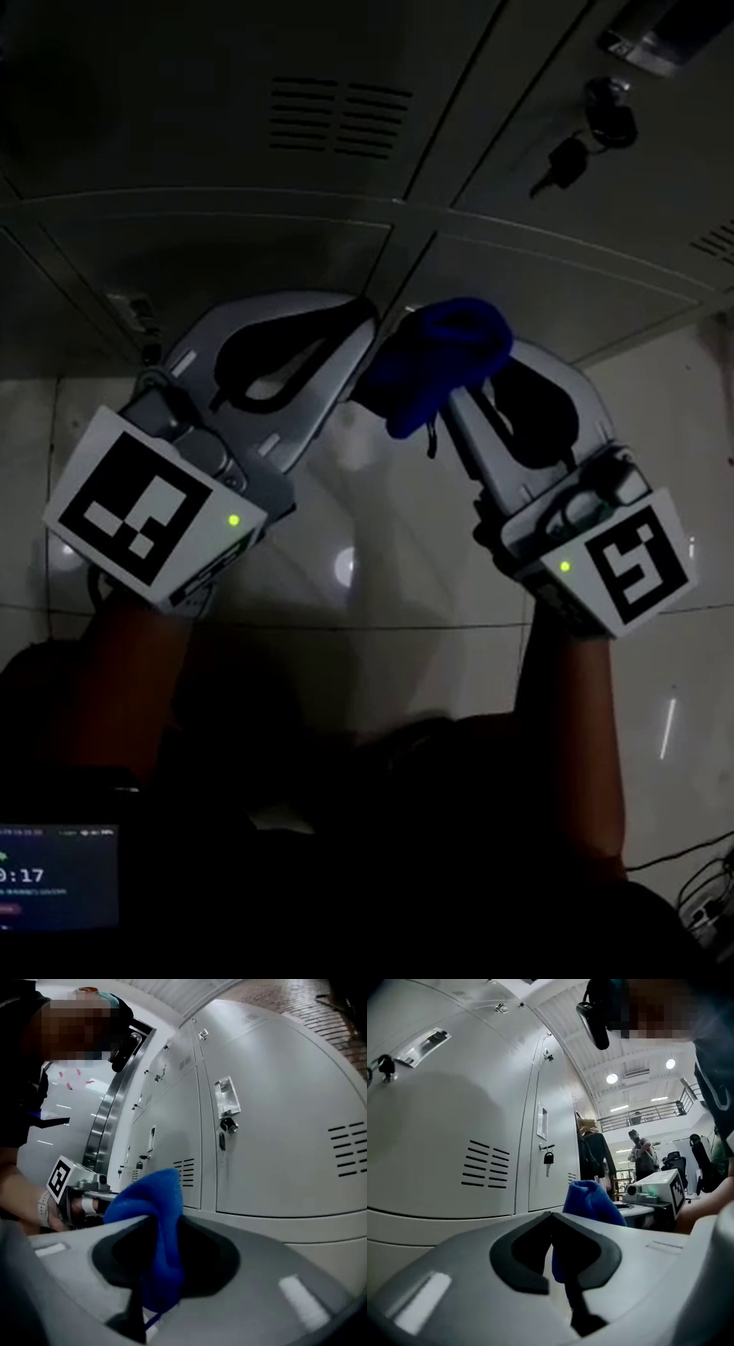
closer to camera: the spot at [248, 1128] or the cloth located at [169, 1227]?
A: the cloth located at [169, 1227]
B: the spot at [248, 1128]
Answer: A
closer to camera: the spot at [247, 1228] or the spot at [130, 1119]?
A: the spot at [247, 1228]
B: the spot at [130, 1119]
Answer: A
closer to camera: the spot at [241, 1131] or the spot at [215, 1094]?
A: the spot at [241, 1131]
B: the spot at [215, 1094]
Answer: A
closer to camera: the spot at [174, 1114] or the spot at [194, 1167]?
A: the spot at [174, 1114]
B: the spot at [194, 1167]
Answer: B
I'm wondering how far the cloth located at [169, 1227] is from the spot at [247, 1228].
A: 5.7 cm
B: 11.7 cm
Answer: B
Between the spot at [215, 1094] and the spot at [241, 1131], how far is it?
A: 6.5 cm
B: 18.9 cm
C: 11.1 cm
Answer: C
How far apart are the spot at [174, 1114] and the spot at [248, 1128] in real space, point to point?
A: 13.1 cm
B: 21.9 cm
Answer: B
